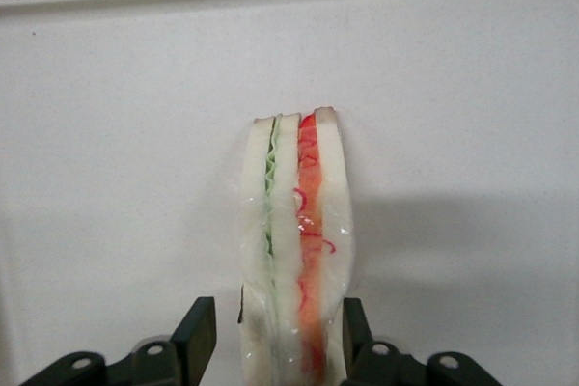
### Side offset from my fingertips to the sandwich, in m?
Right by 0.007 m.

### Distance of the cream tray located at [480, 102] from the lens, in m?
Approx. 0.208 m.

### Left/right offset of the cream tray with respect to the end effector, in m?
Right by 0.108 m.

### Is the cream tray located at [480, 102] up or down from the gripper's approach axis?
Up.

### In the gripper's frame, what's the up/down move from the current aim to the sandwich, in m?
Up by 0.030 m.

